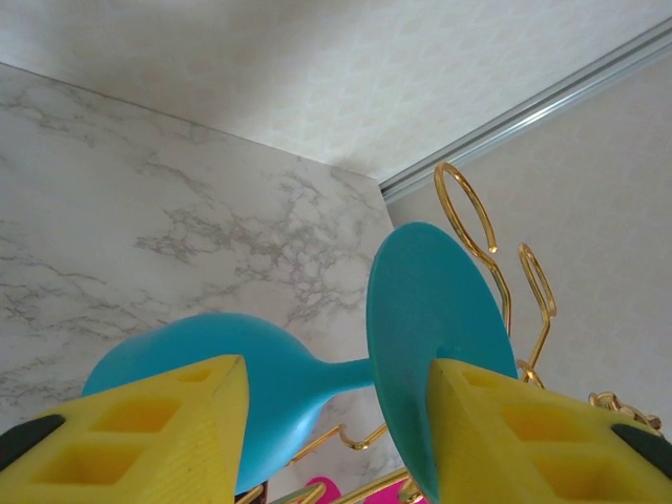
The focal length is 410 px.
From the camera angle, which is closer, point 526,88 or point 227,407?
point 227,407

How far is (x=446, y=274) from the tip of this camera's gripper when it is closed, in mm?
45

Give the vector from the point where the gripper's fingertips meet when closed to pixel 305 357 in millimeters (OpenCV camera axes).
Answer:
(-11, 8, 51)

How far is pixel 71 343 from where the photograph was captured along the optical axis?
1.041 ft

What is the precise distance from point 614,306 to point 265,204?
0.586m

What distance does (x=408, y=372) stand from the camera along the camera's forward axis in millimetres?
91

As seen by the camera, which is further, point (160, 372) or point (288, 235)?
point (288, 235)

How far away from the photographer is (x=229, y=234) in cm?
48.9

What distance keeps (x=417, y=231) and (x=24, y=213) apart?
1.134 ft

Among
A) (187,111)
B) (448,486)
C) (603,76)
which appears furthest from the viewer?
(603,76)

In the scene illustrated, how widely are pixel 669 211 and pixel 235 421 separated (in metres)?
0.773

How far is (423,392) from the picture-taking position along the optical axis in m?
0.093

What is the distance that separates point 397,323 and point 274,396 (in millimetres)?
64

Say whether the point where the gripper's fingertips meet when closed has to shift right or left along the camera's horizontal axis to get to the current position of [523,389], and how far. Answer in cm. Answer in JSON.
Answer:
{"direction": "right", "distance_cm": 3.4}

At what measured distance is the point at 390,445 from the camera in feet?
1.865

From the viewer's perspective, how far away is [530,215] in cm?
74.9

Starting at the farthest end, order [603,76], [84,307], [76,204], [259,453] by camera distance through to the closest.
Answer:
[603,76], [76,204], [84,307], [259,453]

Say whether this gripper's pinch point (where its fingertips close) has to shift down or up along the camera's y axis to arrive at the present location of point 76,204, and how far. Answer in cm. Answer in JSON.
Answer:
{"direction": "up", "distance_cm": 7.1}

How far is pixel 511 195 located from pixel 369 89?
0.375m

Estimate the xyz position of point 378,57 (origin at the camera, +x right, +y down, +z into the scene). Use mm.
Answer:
(53, -233, 495)

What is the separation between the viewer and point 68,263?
33.8 cm

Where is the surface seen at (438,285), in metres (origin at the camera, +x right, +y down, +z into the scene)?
(0.029, 0.010, 0.114)

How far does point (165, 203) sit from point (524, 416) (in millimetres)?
430

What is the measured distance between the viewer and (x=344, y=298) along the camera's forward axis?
24.48 inches

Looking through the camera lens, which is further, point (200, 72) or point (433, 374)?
point (200, 72)

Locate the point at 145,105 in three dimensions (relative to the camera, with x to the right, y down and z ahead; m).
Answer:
(-0.214, -0.163, 0.461)

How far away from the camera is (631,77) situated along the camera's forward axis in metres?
0.663
